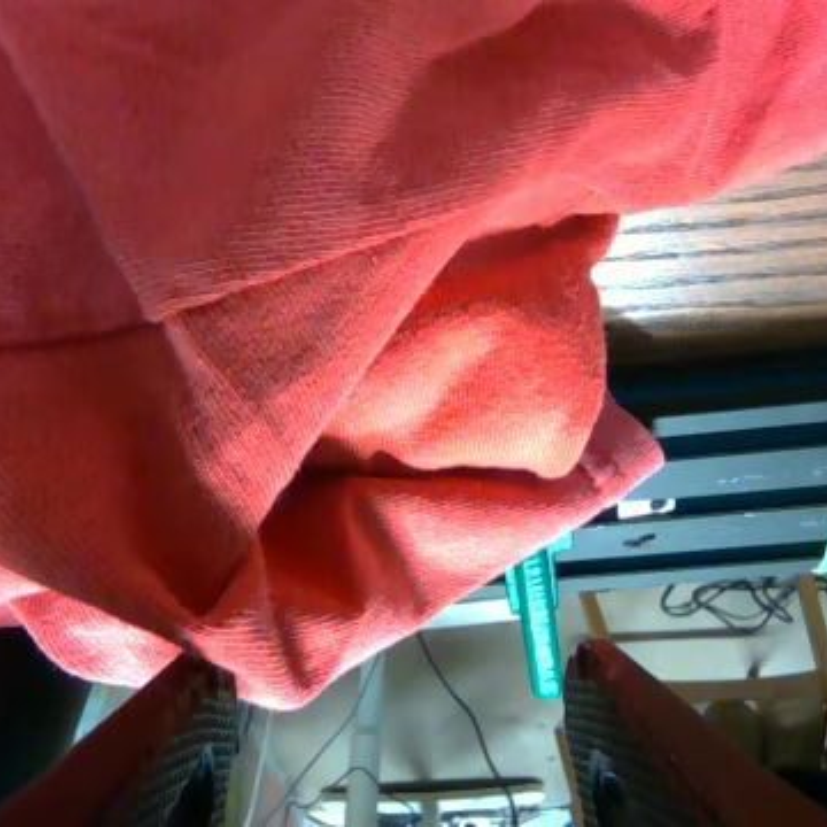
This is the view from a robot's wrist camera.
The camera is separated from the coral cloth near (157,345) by 9.4 centimetres.
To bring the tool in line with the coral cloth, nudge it left.
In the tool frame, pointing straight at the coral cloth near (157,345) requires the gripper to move up.
